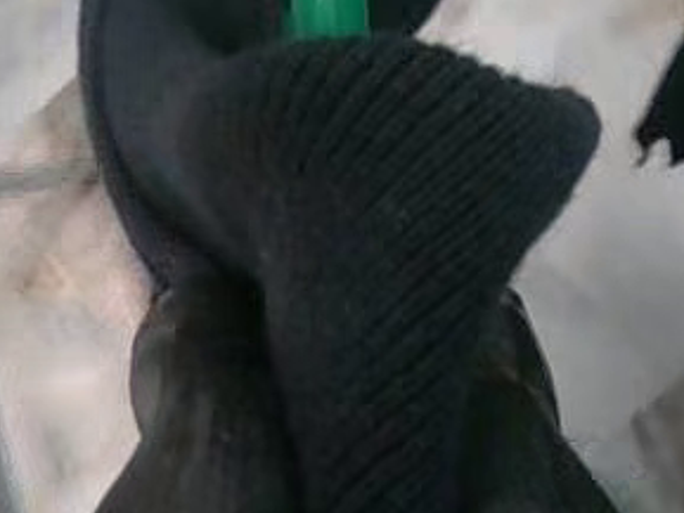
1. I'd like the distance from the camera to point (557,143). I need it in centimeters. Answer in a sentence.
The camera is separated from point (557,143) by 6.3 centimeters.
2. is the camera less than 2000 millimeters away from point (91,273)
yes
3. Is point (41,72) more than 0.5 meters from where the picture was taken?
yes
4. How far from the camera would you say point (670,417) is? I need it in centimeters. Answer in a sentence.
Along the camera's viewing axis, point (670,417) is 79.6 centimeters out.
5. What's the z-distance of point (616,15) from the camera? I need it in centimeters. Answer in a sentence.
The distance between the lens and point (616,15) is 97.6 centimeters.
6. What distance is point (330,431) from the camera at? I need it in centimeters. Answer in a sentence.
Looking through the camera, point (330,431) is about 5.8 centimeters away.
